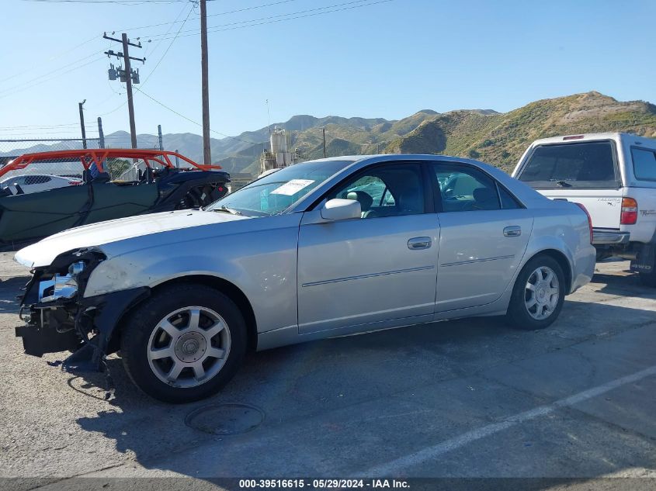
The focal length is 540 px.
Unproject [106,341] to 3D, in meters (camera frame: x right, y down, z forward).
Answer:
(-1.35, 0.59, 3.28)

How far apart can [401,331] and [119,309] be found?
2.77 m

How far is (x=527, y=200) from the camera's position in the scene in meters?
5.16

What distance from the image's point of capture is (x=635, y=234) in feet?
22.6

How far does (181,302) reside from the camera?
11.3 ft

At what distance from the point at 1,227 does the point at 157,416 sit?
5.56 m

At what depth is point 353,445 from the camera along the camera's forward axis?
302 cm

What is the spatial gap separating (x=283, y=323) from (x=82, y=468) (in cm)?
156

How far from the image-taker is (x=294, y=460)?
9.39ft

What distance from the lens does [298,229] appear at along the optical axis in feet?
12.7

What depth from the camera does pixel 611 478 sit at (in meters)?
2.75

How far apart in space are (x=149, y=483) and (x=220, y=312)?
119cm

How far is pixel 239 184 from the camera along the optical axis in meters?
20.0

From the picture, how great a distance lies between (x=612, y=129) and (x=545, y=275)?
3894 cm

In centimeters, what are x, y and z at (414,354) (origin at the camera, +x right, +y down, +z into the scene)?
(72, 92, 453)

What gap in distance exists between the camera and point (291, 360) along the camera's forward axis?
4.37m

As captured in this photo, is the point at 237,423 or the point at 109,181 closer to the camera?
the point at 237,423

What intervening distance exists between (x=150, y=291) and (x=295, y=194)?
1.36m

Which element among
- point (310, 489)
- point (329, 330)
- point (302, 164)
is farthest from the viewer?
point (302, 164)

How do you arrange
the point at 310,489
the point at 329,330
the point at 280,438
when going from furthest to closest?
the point at 329,330, the point at 280,438, the point at 310,489

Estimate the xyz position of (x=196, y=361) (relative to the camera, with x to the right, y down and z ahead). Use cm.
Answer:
(-87, 77, 357)

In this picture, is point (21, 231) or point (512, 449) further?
point (21, 231)

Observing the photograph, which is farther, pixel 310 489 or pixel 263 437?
pixel 263 437
